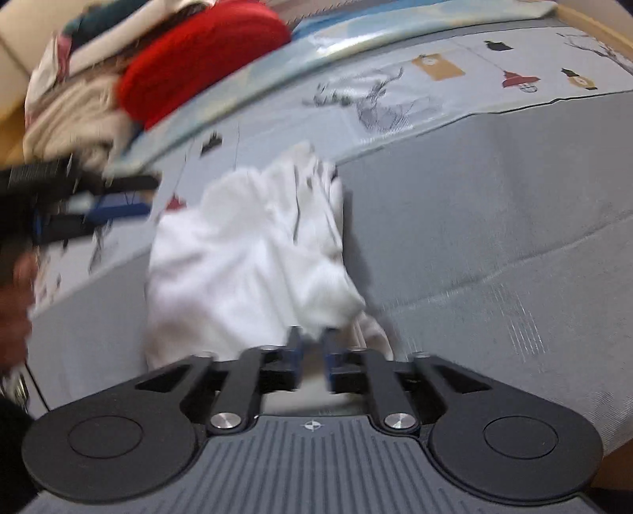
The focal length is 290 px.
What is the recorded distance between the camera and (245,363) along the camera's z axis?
3.32 inches

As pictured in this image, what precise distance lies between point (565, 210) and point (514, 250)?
7.6 cm

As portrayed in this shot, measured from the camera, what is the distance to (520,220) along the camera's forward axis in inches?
8.17

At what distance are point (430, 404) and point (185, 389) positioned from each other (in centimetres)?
6.4

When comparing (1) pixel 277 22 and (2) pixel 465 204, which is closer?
(2) pixel 465 204

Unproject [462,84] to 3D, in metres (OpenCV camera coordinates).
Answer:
(0.218, -0.266, 0.337)

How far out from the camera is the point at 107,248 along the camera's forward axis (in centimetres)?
50.1

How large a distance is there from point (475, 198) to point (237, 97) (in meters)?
0.58

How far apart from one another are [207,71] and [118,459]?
37.21 inches

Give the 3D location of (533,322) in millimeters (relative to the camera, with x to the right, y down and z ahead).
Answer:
(155, 40, 165)

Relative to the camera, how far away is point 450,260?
218 millimetres

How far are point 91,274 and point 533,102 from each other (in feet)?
2.66

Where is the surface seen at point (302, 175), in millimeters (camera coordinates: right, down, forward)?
(-10, -78, 249)

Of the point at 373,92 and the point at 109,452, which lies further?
the point at 373,92

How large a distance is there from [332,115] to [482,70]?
0.876 ft

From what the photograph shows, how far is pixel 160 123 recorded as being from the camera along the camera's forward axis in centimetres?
77.9

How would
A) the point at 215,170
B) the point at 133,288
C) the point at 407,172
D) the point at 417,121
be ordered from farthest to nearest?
the point at 215,170 → the point at 133,288 → the point at 417,121 → the point at 407,172

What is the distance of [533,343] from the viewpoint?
0.16m

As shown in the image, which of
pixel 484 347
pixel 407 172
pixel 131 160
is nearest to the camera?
pixel 484 347

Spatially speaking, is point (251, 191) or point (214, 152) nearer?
point (251, 191)

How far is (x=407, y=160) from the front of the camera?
0.30 m

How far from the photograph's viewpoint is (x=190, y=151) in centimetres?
55.4

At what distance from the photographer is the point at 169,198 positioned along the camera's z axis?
47.6 cm
